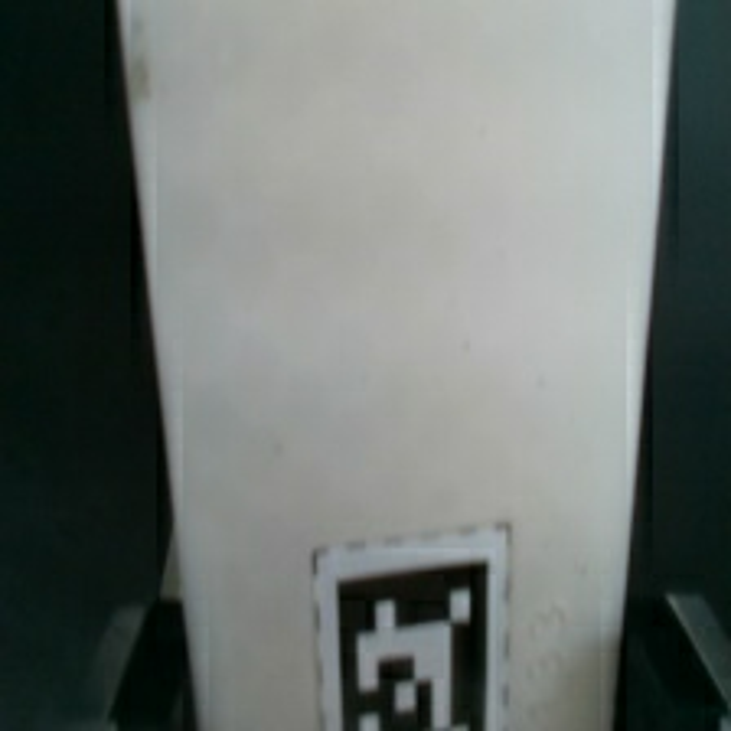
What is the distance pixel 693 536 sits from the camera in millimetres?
258

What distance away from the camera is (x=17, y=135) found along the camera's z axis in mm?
197

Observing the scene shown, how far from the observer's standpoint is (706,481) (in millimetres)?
254

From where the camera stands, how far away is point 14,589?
22.4cm

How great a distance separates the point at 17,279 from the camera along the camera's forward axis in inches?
8.10

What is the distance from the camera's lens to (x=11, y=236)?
203 millimetres

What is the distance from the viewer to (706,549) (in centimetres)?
26.1

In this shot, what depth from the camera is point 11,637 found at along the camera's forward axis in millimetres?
227

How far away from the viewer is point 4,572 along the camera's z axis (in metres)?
0.222
